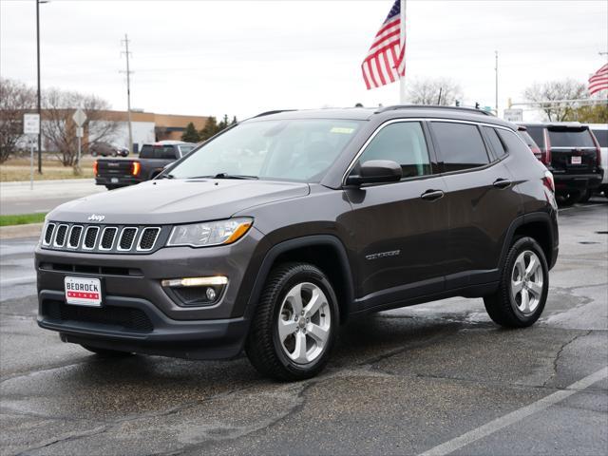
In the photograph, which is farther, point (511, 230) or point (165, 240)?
point (511, 230)

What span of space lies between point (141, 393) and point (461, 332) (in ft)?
9.96

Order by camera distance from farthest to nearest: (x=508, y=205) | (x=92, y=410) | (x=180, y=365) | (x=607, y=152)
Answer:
(x=607, y=152) → (x=508, y=205) → (x=180, y=365) → (x=92, y=410)

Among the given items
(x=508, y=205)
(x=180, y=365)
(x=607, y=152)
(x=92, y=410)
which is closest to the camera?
(x=92, y=410)

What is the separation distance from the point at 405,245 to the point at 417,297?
17.2 inches

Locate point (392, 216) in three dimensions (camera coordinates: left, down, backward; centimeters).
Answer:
(-63, -8, -664)

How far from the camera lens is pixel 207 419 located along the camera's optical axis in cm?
518

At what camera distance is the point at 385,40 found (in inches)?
904

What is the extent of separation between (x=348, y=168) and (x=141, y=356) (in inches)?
82.5

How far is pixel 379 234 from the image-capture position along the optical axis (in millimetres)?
6508

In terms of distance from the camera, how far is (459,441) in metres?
4.75

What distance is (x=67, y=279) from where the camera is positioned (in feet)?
18.9

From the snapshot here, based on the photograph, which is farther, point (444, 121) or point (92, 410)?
point (444, 121)

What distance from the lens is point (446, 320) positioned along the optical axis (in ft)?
27.3

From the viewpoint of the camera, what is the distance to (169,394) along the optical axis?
575 cm

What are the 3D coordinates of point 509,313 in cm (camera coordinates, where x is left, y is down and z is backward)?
(-170, 70, -771)

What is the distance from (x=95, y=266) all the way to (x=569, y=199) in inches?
835

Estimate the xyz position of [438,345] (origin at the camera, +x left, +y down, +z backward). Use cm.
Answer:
(-104, 91, -721)

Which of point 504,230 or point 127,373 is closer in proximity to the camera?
point 127,373

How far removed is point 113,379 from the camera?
6184mm

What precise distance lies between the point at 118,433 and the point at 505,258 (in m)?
3.93

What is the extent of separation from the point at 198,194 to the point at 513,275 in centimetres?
314

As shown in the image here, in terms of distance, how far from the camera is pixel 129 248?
5570mm
